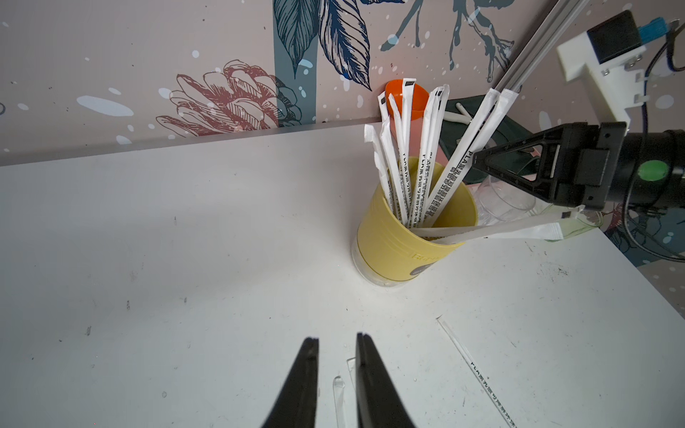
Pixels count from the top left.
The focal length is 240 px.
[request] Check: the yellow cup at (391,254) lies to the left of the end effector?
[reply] no
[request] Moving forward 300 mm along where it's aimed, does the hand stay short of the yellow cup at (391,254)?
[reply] no
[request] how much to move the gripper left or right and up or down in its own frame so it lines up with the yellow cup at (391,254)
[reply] 62 mm to the right / 84 mm down
